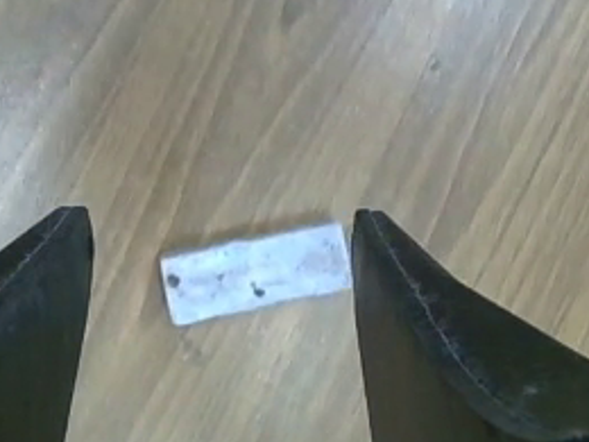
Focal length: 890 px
Q: How far back from the lens is the spot at pixel (23,248)?
A: 0.123 metres
Q: Can you tell how far the spot at pixel (248,259) is from the camera?
A: 0.260 metres
Q: how far away is the spot at pixel (562,189) from the camera in this shot
A: 0.287 metres
Q: Please verify whether the lens is less than 0.6 metres from the spot at pixel (583,162). Yes or no?
A: yes
